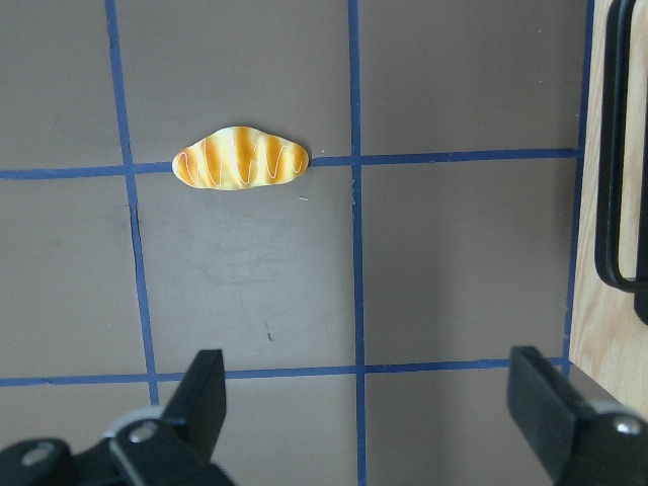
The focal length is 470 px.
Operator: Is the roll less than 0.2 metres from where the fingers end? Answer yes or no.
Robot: no
